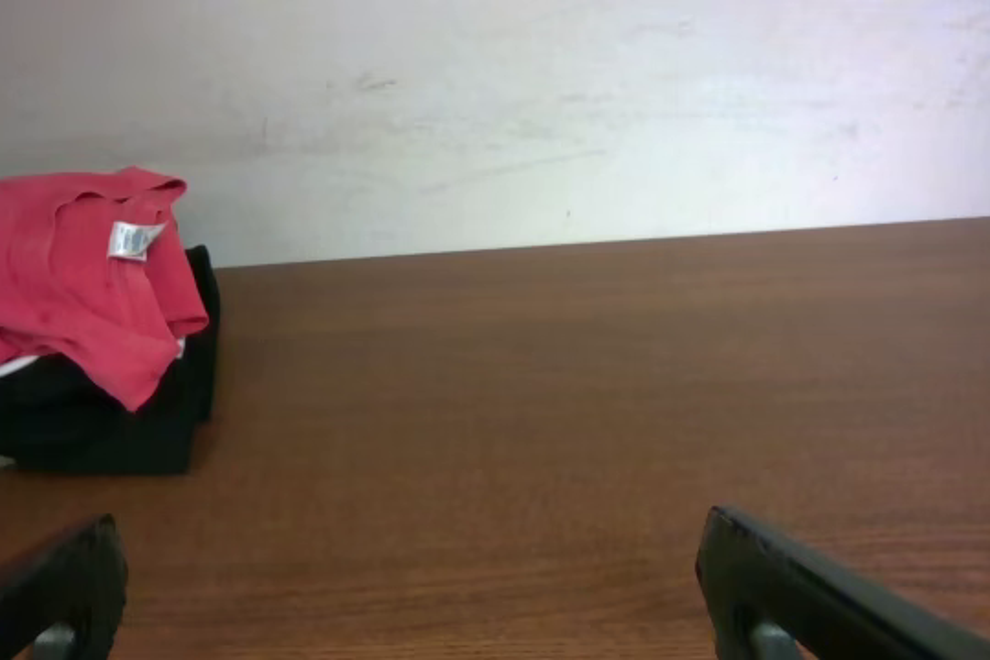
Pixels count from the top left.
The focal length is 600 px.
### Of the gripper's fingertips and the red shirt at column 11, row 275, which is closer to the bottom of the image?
the gripper's fingertips

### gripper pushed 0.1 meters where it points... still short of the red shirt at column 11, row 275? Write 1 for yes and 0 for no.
1

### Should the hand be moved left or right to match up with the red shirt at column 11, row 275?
left

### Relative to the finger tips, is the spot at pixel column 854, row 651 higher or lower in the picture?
lower

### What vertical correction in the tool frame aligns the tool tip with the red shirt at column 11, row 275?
down by 0.058 meters

